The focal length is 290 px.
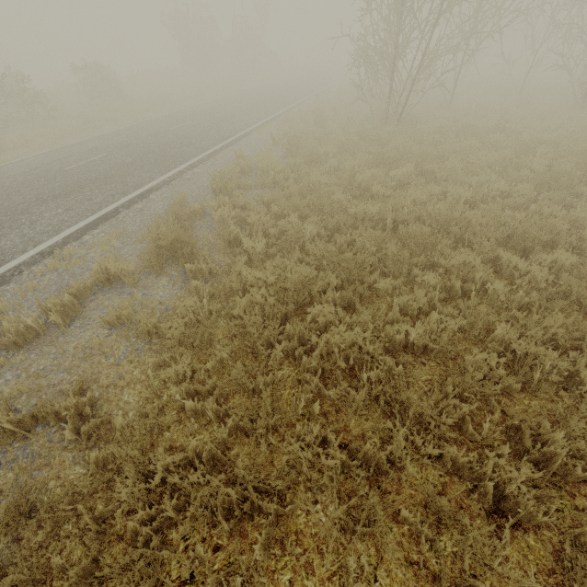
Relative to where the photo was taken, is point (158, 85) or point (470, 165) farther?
point (158, 85)

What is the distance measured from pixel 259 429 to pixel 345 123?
13625mm

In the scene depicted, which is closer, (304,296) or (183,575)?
(183,575)

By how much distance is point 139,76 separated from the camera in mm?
30853

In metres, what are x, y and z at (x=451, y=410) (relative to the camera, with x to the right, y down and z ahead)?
(1.69, 1.26, 3.15)

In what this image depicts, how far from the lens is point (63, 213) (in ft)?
23.6

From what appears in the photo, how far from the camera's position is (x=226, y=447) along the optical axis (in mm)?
3225

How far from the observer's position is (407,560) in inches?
97.1

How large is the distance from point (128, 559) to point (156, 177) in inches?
372

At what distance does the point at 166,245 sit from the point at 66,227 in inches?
128

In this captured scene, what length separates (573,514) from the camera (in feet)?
8.71

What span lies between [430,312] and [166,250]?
16.3 feet

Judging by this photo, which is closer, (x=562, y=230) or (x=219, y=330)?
(x=219, y=330)

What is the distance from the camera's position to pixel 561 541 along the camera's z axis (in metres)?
2.52

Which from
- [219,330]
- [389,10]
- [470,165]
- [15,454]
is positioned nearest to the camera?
[15,454]

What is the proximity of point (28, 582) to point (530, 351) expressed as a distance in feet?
17.3

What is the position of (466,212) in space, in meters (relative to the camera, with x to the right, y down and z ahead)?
(3.42, -1.59, 5.80)

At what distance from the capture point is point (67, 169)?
383 inches

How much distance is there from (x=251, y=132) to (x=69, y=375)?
43.4 ft

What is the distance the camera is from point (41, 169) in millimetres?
9882

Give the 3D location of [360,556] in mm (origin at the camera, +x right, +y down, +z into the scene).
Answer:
(566, 2230, 2501)

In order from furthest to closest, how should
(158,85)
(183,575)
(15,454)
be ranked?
(158,85), (15,454), (183,575)

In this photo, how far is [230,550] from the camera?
2.56 meters
